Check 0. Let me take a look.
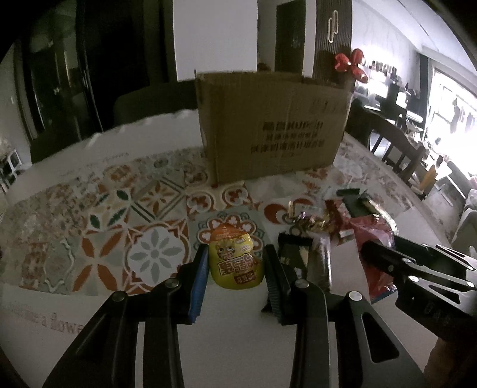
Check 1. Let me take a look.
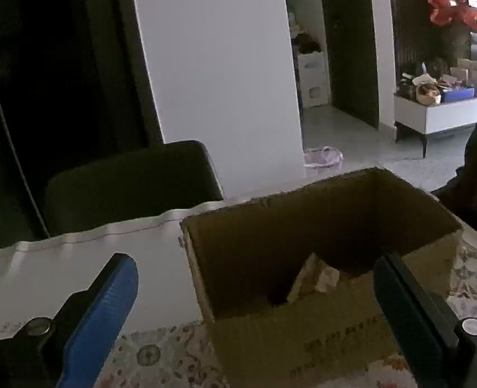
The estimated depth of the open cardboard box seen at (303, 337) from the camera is 250 millimeters.
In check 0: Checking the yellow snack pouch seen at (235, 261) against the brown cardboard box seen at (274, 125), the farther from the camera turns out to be the brown cardboard box.
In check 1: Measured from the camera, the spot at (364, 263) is 433 millimeters away.
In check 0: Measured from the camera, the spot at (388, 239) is 118 millimeters away.
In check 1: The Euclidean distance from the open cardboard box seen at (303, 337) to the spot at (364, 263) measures 218 millimeters.
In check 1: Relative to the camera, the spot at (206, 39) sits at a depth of 1236 millimeters.
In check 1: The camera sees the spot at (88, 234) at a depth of 638 millimeters.
